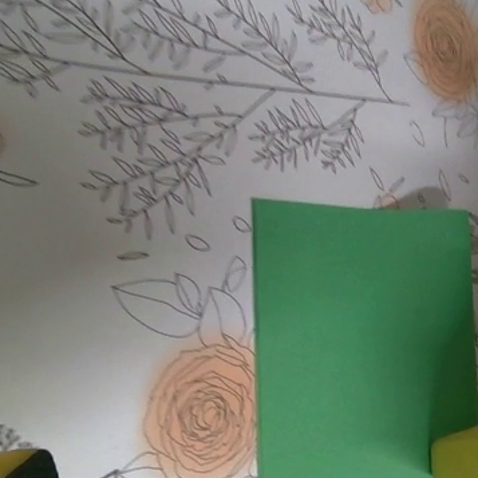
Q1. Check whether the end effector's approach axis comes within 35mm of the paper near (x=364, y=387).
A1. no

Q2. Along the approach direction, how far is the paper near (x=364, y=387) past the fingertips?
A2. Around 74mm forward.

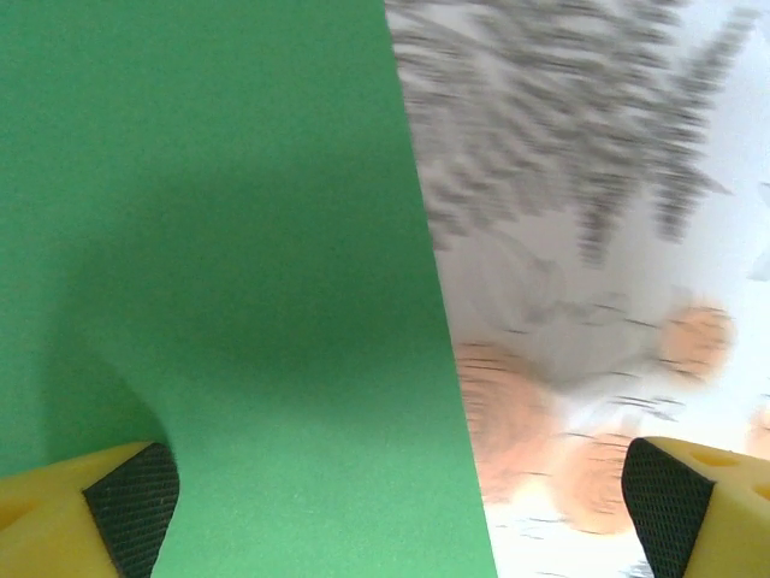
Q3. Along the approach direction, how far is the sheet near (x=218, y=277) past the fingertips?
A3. Around 12mm forward.

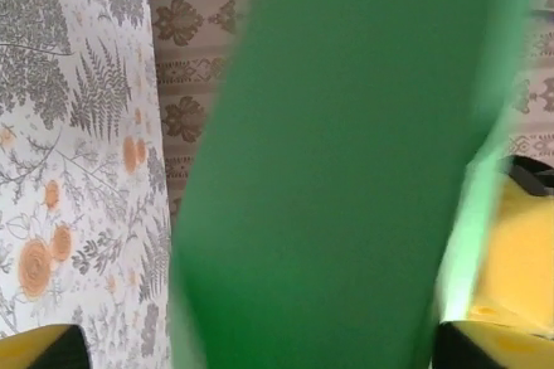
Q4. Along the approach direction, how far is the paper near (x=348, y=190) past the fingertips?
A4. Around 21mm forward.

